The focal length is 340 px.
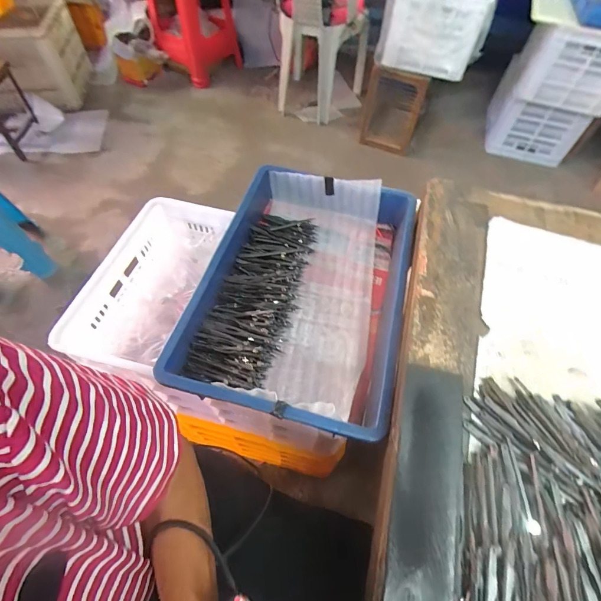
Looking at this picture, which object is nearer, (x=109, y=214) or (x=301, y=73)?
(x=109, y=214)

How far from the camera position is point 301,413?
39.6 centimetres

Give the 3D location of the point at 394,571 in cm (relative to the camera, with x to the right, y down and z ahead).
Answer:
(7.7, 22.3, 28.1)

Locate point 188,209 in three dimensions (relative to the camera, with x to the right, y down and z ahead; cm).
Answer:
(-22.3, -18.0, 67.8)

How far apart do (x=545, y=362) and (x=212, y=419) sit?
564 millimetres

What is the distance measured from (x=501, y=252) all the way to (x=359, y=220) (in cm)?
25.9

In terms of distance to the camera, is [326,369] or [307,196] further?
[307,196]

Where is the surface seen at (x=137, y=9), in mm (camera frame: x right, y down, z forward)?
(-725, -1292, 1518)

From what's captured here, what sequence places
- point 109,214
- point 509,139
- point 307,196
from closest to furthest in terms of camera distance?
point 307,196, point 109,214, point 509,139

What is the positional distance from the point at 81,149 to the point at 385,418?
1720mm

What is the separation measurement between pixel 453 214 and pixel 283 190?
1.018 ft

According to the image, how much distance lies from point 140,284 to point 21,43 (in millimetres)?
1428

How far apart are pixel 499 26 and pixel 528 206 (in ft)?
4.705

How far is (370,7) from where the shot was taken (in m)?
1.558

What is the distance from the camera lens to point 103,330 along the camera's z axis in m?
0.593

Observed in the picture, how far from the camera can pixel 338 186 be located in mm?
609

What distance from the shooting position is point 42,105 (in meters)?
1.465

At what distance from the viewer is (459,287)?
45.0 cm

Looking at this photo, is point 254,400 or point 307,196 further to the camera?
point 307,196

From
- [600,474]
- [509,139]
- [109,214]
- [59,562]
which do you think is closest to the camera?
[59,562]

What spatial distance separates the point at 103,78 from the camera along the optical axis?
5.325 ft

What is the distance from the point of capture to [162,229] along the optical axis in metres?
0.676

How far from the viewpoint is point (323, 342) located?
524 mm
